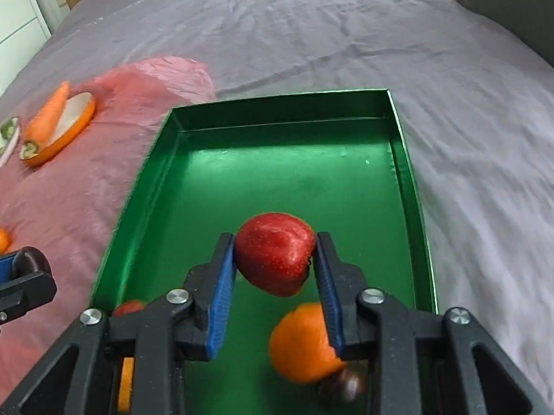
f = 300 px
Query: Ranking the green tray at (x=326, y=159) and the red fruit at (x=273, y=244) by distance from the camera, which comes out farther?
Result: The green tray.
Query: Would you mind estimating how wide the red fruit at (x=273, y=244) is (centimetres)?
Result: About 2.8 centimetres.
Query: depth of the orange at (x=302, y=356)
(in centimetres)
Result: About 12.0 centimetres.
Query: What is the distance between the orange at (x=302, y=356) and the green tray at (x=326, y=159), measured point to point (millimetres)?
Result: About 163 millimetres.
